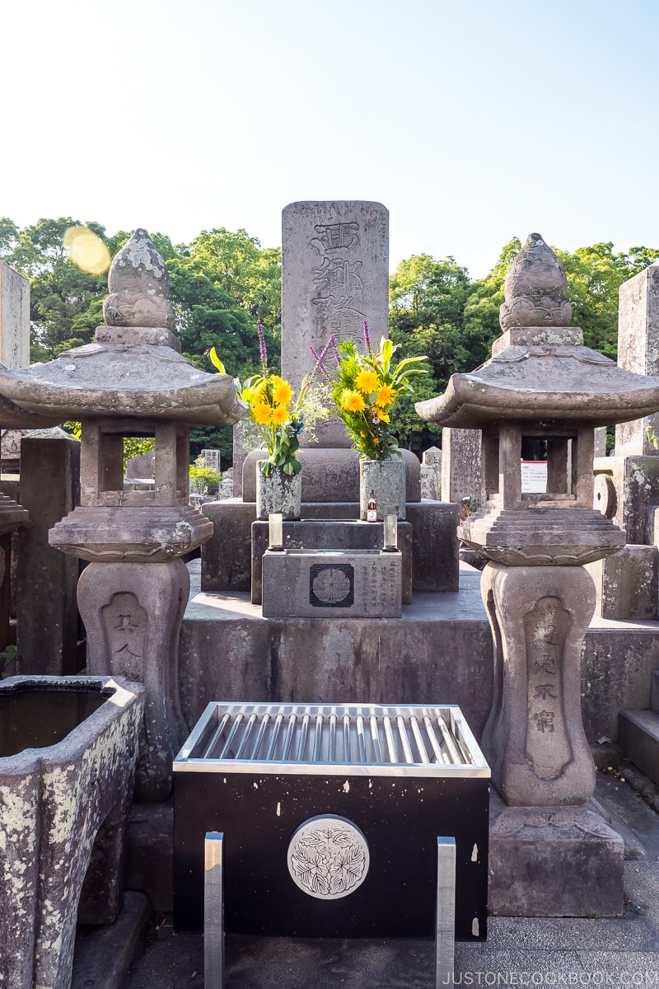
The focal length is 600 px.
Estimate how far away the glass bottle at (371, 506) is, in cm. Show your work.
Edges: (372, 490), (371, 522)
Actual size ≈ 24.8 cm
Size in pixels = √((372 − 371)² + (522 − 490)²) = 32 px
Distance from the camera = focal length × actual size ÷ size in pixels = 600 × 24.8 ÷ 32 = 465.0 cm
